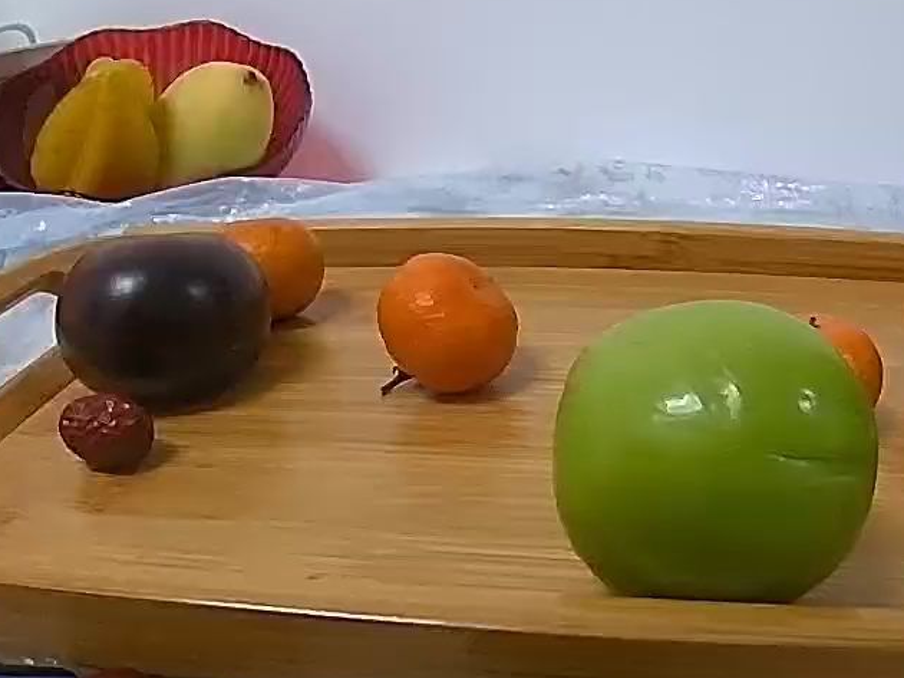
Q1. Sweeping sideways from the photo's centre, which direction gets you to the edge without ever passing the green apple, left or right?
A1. left

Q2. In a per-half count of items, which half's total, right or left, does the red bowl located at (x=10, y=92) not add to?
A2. right

